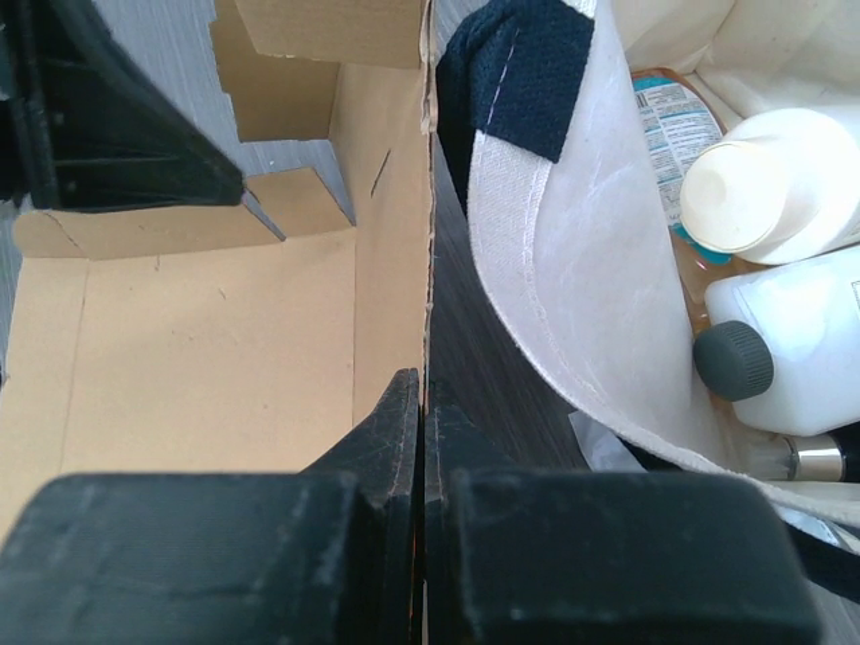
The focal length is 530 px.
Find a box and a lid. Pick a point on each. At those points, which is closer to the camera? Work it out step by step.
Box: pixel (186, 341), depth ≈ 34.9 cm
Lid: pixel (733, 356), depth ≈ 23.2 cm
Compare the depths: 23.2 < 34.9
Answer: lid
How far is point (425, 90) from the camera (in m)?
0.12
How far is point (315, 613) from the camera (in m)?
0.03
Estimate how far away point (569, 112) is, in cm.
14.3
